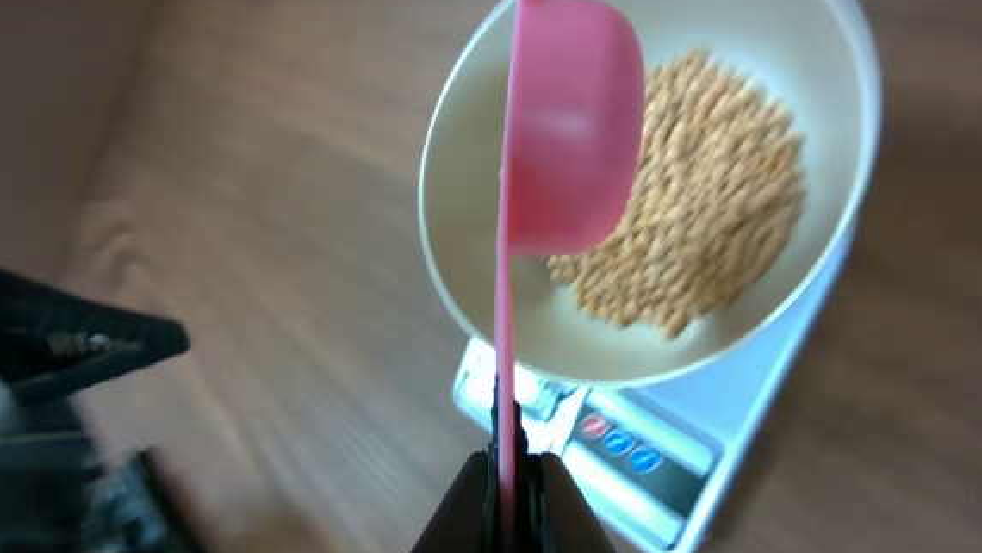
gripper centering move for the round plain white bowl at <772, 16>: right 89 mm, then up 73 mm
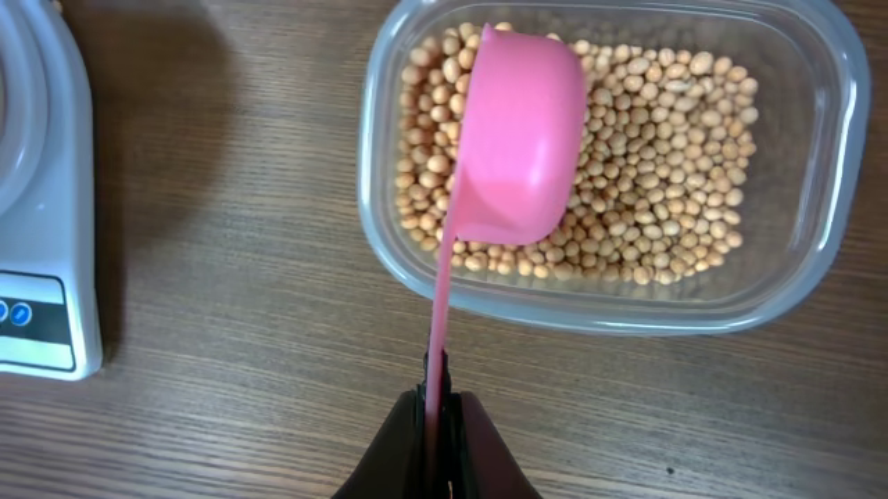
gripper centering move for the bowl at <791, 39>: right 114 mm, then up 73 mm
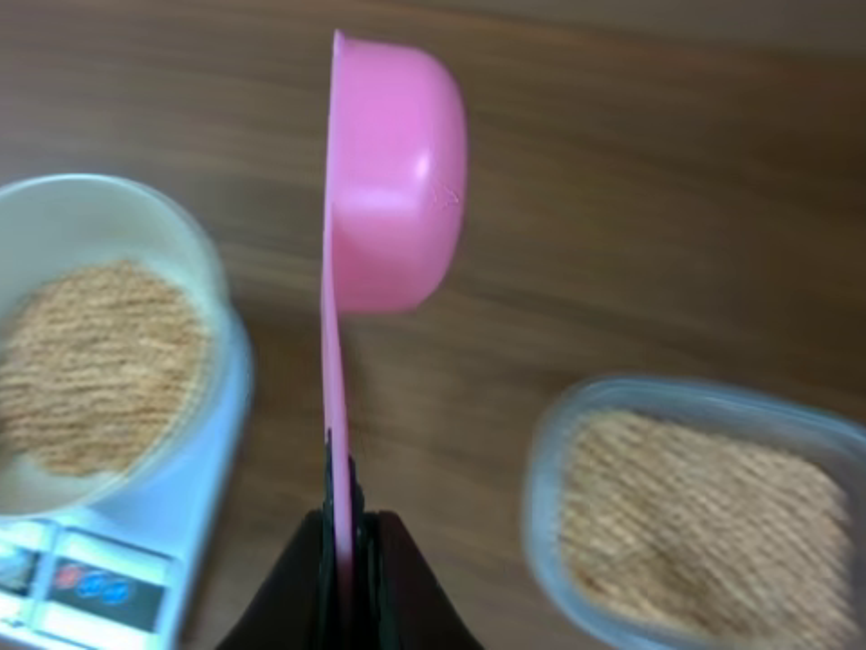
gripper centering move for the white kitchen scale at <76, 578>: left 148 mm, then down 181 mm
